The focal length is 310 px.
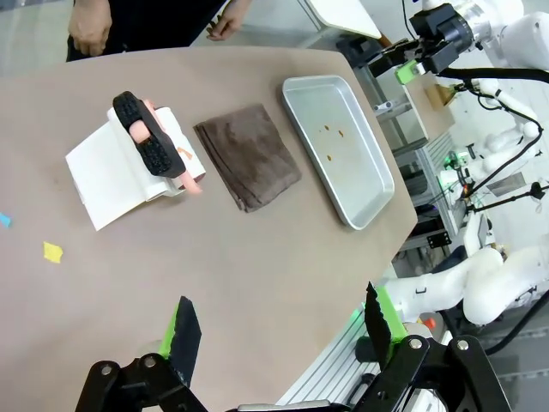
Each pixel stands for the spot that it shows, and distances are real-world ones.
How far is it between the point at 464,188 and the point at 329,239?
1692 millimetres

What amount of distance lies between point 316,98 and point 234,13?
306 millimetres

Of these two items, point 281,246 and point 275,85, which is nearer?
point 281,246

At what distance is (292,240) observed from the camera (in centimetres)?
54.8

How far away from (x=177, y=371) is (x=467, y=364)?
0.097m

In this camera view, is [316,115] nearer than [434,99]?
Yes

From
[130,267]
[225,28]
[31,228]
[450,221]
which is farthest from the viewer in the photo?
[450,221]

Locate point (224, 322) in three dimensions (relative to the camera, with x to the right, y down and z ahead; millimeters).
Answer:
(-80, 142, 419)

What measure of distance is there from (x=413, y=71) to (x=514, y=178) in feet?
8.773

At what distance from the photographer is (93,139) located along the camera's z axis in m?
0.306

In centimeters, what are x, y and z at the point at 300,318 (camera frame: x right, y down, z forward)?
(3.5, 16.8, 51.9)

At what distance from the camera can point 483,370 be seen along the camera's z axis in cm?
7.6

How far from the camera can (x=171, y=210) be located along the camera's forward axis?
0.404 metres

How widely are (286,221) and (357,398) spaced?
569mm

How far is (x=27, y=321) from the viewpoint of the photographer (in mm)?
245

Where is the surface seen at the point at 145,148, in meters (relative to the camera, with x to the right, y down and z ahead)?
(-0.114, -0.061, 0.239)

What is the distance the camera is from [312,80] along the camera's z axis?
2.301 feet

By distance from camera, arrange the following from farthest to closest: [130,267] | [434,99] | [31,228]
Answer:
[434,99], [130,267], [31,228]

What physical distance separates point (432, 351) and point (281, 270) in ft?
1.391

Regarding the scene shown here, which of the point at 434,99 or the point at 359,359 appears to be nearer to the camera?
the point at 359,359

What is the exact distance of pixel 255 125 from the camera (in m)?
0.543

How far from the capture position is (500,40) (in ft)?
1.099

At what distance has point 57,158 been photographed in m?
0.306
